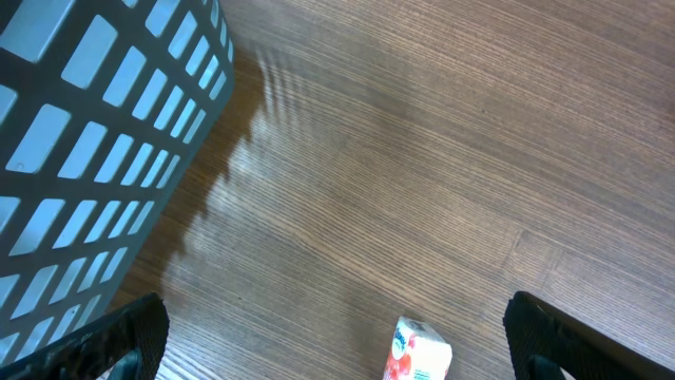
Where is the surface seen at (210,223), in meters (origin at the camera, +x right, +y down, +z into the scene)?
(-0.107, 0.027, 0.285)

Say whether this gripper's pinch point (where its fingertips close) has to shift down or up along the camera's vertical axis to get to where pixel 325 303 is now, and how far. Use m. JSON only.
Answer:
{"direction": "down", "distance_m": 0.057}

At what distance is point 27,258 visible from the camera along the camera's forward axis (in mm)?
143

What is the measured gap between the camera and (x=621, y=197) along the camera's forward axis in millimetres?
285

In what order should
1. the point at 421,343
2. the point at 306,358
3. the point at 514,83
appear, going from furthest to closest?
1. the point at 514,83
2. the point at 306,358
3. the point at 421,343

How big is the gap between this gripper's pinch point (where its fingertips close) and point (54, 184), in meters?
0.126

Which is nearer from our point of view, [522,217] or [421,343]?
[421,343]

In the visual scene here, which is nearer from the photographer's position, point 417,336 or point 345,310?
point 417,336

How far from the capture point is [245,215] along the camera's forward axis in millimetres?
286

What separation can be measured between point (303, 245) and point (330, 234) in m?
0.024

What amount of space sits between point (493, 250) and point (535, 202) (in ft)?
0.180

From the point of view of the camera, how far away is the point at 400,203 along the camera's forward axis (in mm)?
286

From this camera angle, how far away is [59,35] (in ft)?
0.357

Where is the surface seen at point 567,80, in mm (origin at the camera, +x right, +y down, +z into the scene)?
(200, -96, 296)

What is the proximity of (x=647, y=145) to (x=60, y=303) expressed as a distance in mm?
441

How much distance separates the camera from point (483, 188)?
0.940ft

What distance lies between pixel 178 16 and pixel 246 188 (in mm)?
147

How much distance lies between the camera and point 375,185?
287 millimetres

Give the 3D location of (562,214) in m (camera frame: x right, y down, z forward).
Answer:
(0.187, 0.020, 0.284)

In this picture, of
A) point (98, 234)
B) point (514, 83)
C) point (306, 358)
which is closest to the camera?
point (98, 234)

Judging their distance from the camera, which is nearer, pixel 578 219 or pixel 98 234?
pixel 98 234

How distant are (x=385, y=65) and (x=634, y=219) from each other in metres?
0.246

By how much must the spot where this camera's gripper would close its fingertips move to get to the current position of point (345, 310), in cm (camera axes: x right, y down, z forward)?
(0.7, 6.3, 18.2)

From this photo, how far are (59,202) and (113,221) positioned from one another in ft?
0.180

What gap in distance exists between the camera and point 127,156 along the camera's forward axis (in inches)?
6.96

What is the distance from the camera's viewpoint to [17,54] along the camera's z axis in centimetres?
9.9

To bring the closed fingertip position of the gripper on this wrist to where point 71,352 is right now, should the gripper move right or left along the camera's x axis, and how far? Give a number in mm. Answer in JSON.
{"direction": "left", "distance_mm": 49}
